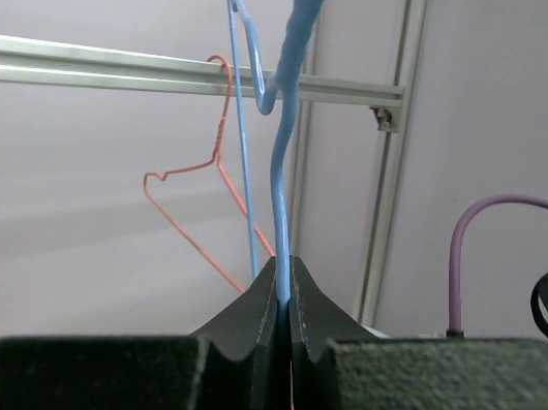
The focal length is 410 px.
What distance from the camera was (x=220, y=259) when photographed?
0.874m

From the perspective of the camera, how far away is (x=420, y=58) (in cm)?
66.1

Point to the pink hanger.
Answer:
(216,155)

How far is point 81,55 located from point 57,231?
40.5 cm

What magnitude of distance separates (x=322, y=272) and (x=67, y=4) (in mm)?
700

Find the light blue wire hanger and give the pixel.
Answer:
[278, 171]

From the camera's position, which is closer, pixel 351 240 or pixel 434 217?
pixel 434 217

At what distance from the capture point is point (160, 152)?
2.388 feet

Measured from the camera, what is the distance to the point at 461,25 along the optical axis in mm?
650

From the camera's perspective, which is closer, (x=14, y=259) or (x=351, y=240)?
(x=14, y=259)

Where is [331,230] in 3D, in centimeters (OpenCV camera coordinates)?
(13.0, 5.9, 91.7)

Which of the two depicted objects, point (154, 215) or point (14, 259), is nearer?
point (14, 259)

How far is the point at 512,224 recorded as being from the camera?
2.098ft

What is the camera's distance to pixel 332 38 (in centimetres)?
85.3

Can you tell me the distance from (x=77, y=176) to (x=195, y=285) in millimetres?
327

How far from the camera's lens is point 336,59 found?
0.852m

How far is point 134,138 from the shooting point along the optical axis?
0.690m

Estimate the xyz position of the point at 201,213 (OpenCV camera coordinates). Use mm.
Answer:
(-145, 17, 815)

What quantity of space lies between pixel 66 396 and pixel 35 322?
729 mm
